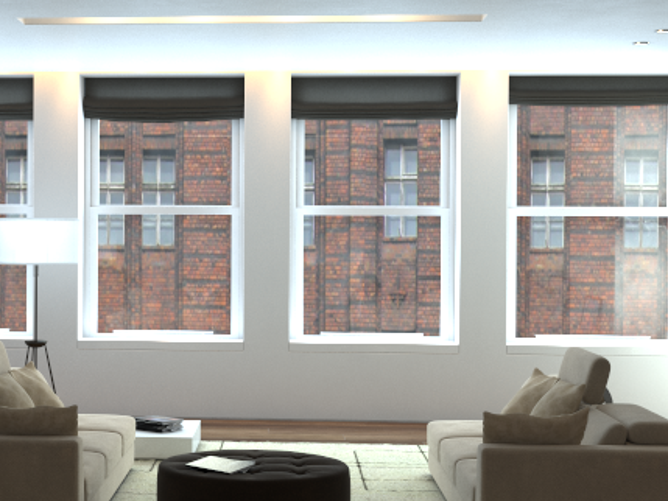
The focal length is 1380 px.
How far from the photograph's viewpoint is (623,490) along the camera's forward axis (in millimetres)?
6778

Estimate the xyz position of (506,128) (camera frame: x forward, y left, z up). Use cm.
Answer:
(1198, -145, 104)

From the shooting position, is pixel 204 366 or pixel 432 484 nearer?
pixel 432 484

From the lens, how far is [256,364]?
11940 millimetres

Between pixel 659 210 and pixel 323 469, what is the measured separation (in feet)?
19.5

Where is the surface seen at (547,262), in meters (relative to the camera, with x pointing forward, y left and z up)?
(12.35, -1.84, -0.10)

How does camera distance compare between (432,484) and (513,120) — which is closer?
(432,484)

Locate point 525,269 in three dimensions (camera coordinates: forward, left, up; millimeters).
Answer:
(12341, -1656, -170)

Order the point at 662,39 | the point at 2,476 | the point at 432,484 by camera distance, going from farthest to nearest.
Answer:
the point at 662,39 > the point at 432,484 > the point at 2,476

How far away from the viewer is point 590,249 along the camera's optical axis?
40.5 ft

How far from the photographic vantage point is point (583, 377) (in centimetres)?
789

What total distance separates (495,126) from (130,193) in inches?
128

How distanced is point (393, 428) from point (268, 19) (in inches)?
158

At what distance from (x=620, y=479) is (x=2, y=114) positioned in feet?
23.6

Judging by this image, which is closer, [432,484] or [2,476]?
[2,476]

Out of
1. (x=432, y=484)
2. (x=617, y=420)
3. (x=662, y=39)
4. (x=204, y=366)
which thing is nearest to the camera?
(x=617, y=420)

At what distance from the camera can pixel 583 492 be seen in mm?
6771

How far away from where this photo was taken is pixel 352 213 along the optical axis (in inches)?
483

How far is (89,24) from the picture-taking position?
903 cm

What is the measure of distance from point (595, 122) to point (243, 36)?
3979mm

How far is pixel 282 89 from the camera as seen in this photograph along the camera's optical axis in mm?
11919

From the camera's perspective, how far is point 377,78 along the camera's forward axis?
1223 centimetres

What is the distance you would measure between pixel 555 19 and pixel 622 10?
49 centimetres
